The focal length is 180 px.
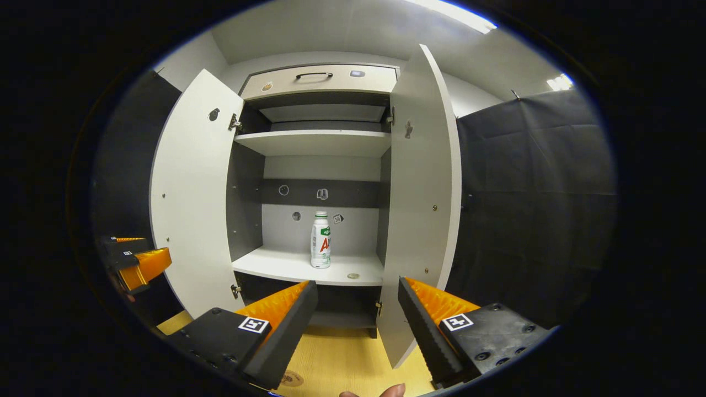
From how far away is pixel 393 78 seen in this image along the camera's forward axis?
42.8cm

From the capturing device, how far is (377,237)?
2.405 feet

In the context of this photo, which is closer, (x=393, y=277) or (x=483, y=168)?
(x=393, y=277)

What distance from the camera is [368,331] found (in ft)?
1.732

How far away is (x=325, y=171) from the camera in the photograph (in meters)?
0.714

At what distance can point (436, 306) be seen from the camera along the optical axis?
0.286 ft

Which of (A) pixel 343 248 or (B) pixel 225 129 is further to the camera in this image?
(A) pixel 343 248

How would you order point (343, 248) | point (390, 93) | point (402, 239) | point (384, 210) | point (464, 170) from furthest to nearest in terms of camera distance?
point (464, 170) > point (343, 248) > point (384, 210) > point (390, 93) > point (402, 239)

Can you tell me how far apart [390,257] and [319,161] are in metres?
0.517

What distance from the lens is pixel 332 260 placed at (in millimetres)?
621

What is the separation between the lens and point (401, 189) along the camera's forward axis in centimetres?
36.3

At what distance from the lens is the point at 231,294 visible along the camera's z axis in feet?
1.226

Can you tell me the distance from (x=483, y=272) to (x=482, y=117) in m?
1.140

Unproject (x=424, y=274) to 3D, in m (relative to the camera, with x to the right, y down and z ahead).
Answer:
(0.104, 0.120, 0.225)

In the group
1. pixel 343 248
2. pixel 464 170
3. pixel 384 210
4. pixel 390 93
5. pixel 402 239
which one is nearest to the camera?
pixel 402 239

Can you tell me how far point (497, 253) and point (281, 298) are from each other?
1.091m

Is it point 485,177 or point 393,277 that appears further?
point 485,177

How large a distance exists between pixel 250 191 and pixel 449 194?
25.06 inches

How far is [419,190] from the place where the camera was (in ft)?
0.896

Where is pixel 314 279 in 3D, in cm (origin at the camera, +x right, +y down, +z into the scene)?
(-11.4, 24.8, 45.2)

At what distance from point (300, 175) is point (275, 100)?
0.364 meters

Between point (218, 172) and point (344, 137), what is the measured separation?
37.2cm

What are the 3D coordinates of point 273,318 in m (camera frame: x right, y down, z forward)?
(-0.050, 0.082, 0.080)
